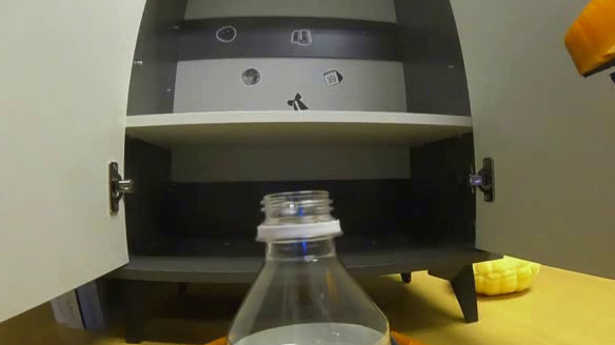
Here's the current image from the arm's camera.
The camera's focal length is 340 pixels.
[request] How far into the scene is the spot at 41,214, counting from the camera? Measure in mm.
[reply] 207 mm
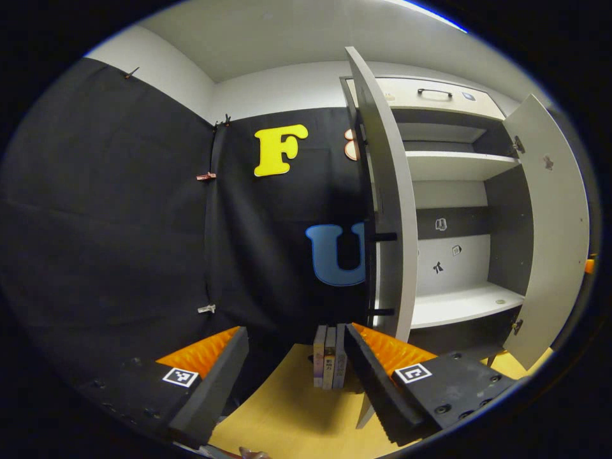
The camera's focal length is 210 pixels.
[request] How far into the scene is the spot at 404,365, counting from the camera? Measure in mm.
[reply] 73 mm
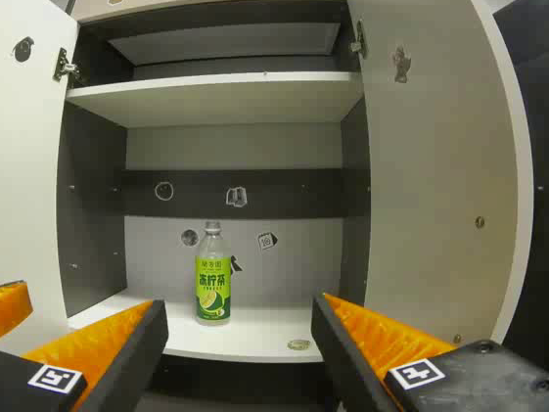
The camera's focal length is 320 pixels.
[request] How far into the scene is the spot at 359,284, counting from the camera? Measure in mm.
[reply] 462 mm
